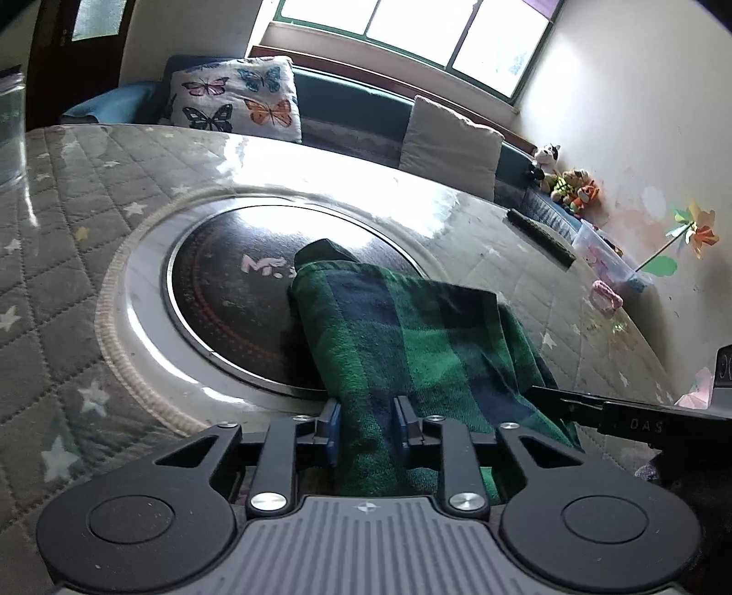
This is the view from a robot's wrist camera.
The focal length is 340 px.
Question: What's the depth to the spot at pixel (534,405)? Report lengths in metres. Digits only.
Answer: 0.228

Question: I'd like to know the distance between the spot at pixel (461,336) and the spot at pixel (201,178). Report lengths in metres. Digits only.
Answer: 0.334

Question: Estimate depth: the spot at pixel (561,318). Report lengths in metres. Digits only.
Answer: 0.391

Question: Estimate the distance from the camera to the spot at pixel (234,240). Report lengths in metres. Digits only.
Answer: 0.283

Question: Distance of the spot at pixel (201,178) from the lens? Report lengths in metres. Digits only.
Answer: 0.340

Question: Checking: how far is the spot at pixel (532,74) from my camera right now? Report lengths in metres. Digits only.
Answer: 2.062

